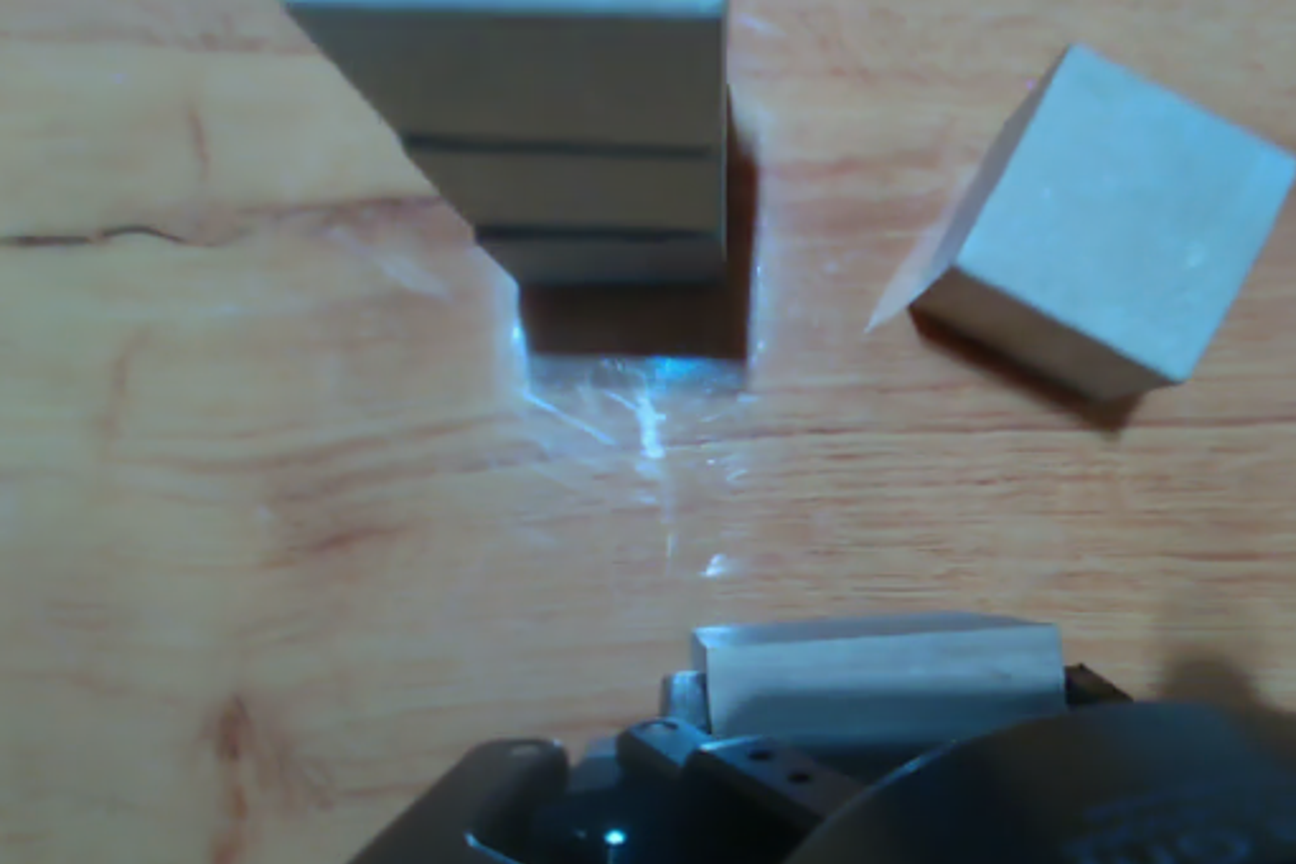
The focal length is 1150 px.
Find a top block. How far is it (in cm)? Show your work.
Location: (545, 52)
Endpoints: (329, 55), (722, 55)
Apparent span = 722 - 329 = 393 px
Actual span ≈ 5.6 cm
Distance = focal length · actual span / apparent span = 1150 · 5.6 / 393 = 16.4 cm
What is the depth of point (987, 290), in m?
0.267
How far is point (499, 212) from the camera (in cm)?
24.9
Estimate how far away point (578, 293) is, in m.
0.325
